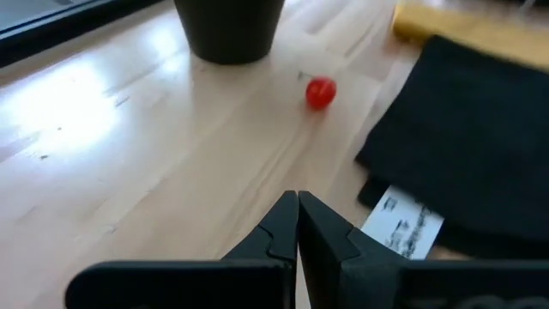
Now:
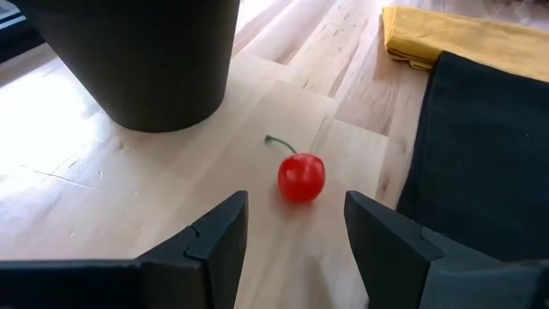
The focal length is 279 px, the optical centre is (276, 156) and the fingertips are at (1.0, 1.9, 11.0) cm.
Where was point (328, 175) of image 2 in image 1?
[338, 93]
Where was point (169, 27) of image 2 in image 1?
out of view
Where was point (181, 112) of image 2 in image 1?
[242, 51]
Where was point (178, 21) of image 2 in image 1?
out of view
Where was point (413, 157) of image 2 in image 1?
[399, 94]
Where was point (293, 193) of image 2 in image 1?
[314, 100]
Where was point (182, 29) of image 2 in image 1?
out of view
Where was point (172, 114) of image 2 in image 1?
[237, 51]
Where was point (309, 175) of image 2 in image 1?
[325, 90]
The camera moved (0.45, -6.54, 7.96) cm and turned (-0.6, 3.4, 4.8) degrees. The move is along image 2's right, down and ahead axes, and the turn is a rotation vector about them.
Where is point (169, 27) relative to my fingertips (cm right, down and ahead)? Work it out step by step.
Same point in image 1: out of view, so can't triangulate
Depth ≈ 11.3 cm
Right of the camera = (x - centre x) × depth / focal length = (169 - 276) × 11.3 / 279 = -4.3 cm
Down from the camera = (y - centre y) × depth / focal length = (27 - 156) × 11.3 / 279 = -5.2 cm
From the fingertips = (right, down, depth) - fingertips = (-4.3, -5.2, 11.3) - (1.0, 1.9, 11.0) = (-5.3, -7.1, 0.3) cm
If I closed now, would that point be between the fingertips? no
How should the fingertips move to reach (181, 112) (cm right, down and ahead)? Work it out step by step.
Same point in image 1: (242, 51)
Lens distortion: small
With the camera's turn undone = (242, 51) rotated by (0.6, -3.4, -4.8) degrees = (216, 51)
Disparity in y = 51 - 112 = -61 px
Pixels from centre = 51 - 156 = -105 px
Depth = (focal length × move down - pixels from centre × move ahead) / disparity = (279 × (-6.54) - (-105) × 7.96) / (-61) = (-1824.66 - (-835.8)) / (-61) = -988.86 / (-61) = 16.2 cm
Right of the camera = (x - centre x) × depth / focal length = (181 - 276) × 16.2 / 279 = -5.5 cm
Down from the camera = (y - centre y) × depth / focal length = (112 - 156) × 16.2 / 279 = -2.6 cm
From the fingertips = (right, down, depth) - fingertips = (-5.5, -2.6, 16.2) - (1.0, 1.9, 11.0) = (-6.5, -4.5, 5.2) cm
If I closed now, would that point be between the fingertips? no
